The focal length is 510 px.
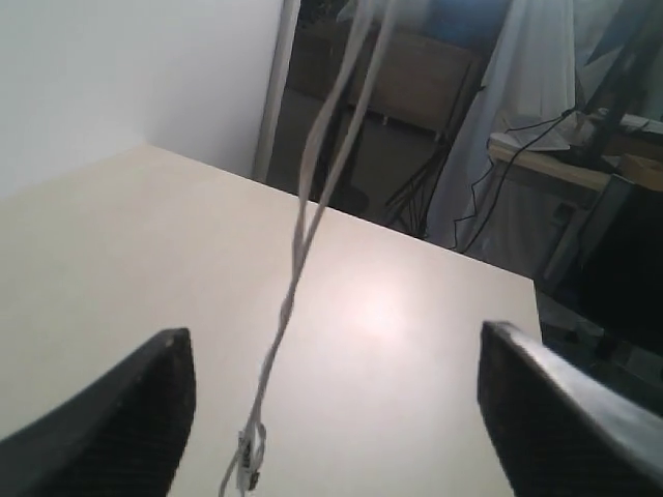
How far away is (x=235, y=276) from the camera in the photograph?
626mm

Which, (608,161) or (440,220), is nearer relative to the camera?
(608,161)

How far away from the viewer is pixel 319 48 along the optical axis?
3633mm

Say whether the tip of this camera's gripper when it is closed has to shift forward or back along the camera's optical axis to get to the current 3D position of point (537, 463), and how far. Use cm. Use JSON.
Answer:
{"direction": "back", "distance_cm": 2.8}

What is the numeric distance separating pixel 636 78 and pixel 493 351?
1.702 meters

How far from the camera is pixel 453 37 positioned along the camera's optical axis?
3536 millimetres

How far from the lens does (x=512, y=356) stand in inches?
3.93

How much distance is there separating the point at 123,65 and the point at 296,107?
130.99 inches

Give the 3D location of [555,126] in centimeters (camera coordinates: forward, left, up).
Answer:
(175.5, -77.3, 33.7)

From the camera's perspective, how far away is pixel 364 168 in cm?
327.4

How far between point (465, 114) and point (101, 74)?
1.799 m

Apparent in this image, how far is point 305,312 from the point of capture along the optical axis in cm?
59.7

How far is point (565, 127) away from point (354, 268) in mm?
1372

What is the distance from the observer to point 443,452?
1.521ft

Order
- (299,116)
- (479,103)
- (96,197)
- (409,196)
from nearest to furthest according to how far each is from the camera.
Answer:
(96,197), (479,103), (409,196), (299,116)

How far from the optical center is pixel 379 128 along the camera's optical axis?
13.543ft

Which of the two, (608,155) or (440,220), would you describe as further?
(440,220)

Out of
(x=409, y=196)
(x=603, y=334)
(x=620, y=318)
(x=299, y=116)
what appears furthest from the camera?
(x=299, y=116)

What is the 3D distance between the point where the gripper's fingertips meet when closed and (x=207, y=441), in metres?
0.342

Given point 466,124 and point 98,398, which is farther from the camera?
point 466,124

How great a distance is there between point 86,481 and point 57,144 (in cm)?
74.8

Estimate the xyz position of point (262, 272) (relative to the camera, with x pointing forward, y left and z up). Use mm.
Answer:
(647, 85, -60)

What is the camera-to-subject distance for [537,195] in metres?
1.844

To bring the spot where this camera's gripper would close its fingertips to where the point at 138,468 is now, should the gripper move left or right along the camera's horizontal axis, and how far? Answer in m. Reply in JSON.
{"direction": "left", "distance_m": 0.035}

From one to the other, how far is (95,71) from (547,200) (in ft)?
5.112

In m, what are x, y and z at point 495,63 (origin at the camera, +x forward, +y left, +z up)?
(2.170, -0.702, 0.684)

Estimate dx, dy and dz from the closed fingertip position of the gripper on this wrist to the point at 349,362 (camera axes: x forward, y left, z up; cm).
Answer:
(41.9, -2.0, -11.3)
